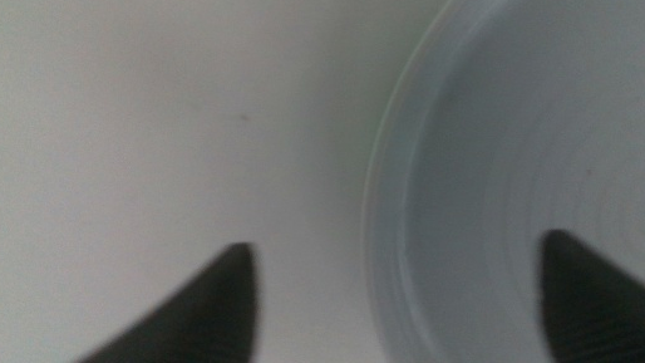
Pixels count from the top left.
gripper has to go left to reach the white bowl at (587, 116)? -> Nope.
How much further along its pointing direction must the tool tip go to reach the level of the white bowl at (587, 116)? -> 2.6 inches.
